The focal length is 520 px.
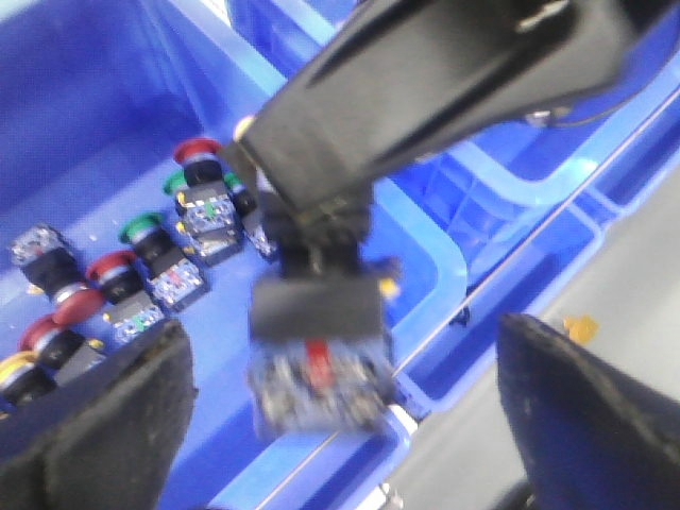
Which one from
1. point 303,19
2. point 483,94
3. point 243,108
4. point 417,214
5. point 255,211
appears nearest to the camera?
point 483,94

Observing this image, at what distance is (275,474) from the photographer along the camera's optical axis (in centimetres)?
23.1

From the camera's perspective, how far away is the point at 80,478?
0.071m

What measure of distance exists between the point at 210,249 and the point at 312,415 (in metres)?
0.285

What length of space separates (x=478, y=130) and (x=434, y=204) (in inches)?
10.24

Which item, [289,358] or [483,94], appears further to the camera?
[289,358]

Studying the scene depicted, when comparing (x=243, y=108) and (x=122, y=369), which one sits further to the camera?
(x=243, y=108)

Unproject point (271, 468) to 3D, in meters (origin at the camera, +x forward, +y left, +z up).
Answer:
(0.232, 0.031, -0.105)

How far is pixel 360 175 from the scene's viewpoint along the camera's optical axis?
0.108m

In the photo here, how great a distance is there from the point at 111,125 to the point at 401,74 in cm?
40.9

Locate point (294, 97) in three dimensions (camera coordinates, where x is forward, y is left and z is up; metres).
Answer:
(0.107, 0.009, 0.028)

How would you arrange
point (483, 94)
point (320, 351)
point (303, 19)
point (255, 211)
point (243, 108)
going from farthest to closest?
1. point (255, 211)
2. point (243, 108)
3. point (303, 19)
4. point (320, 351)
5. point (483, 94)

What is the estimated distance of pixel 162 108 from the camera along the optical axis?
18.88 inches

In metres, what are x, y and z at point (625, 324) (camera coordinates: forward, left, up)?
(1.120, -0.606, -0.199)

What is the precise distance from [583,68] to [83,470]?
0.110 m

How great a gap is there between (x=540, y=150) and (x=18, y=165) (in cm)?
44.8

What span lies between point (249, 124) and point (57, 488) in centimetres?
7.1

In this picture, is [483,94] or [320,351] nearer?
[483,94]

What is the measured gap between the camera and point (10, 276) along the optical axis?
0.422 m

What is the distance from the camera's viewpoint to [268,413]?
139mm

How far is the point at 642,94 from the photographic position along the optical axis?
0.315 m

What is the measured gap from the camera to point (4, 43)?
33.4cm

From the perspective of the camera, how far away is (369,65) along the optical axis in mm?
107
